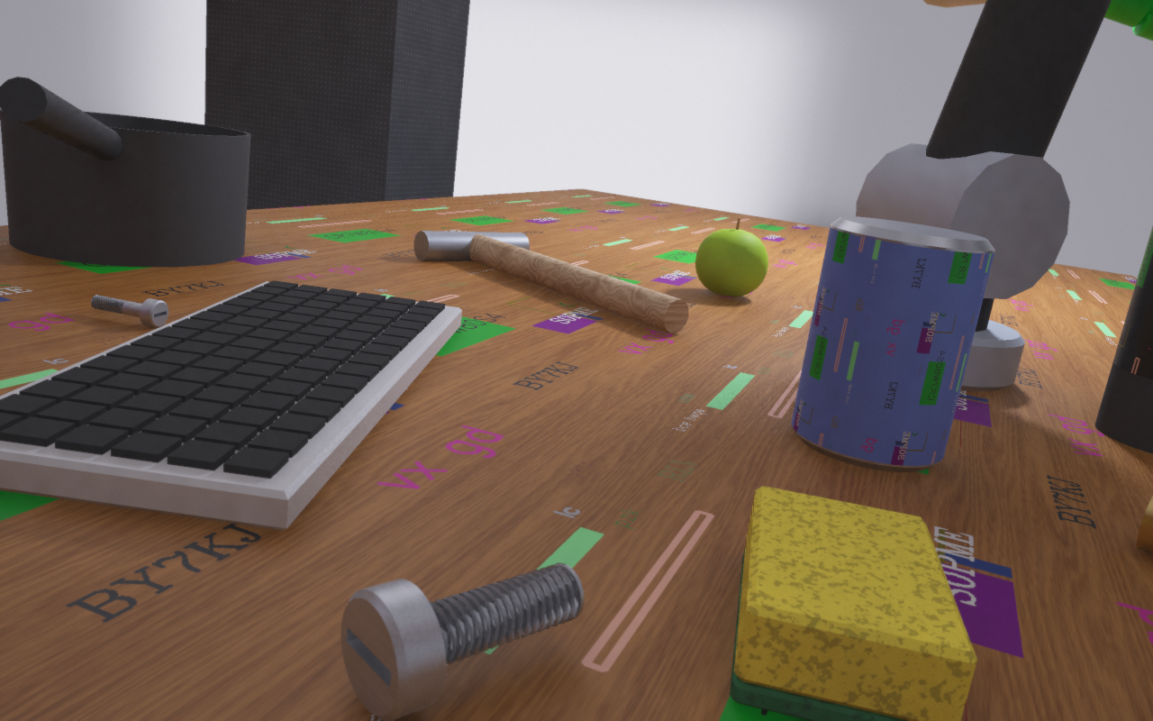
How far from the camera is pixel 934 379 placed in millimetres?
404

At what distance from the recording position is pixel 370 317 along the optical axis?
508 mm

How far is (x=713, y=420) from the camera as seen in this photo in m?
0.459

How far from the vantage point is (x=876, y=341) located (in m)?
0.401

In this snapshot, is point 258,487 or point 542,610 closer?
point 542,610

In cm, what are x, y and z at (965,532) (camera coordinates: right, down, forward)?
(15.6, 6.9, 36.0)

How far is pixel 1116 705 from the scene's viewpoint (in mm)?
253

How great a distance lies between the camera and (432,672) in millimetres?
201

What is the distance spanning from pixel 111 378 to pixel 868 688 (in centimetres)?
30.3

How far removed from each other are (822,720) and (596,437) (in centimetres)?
20.1

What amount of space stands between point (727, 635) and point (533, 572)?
0.215ft

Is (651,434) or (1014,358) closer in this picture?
(651,434)

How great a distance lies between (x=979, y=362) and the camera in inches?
22.78

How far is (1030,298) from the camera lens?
3.473 feet

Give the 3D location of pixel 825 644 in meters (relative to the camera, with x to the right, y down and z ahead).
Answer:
(0.062, 0.071, 0.222)

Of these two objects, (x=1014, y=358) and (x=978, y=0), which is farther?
(x=978, y=0)

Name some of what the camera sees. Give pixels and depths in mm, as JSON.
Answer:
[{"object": "sponge", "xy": [846, 616], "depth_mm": 226}, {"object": "pot", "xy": [120, 185], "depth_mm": 615}]

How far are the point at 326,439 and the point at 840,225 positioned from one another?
249mm
